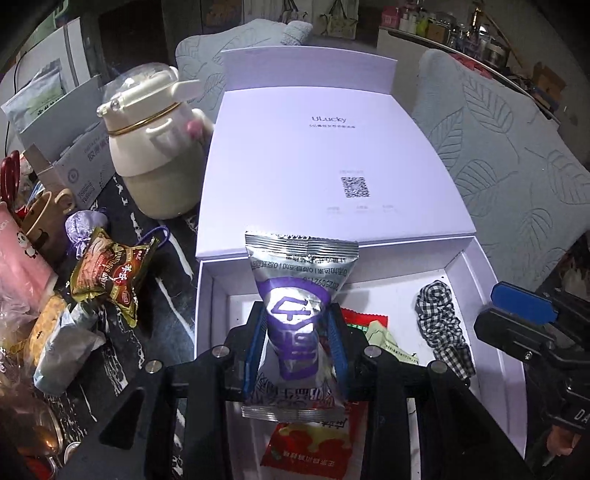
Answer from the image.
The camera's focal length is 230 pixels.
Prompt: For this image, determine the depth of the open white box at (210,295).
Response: 136 mm

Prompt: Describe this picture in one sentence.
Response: A black gripper with blue pads holds a silver and purple packet over an open white box containing a red packet and a checked scrunchie, on a cluttered dark table with a white jug, snack packets and other items.

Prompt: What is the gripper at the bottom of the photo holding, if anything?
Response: It is holding a silver and purple packet between its blue pads.

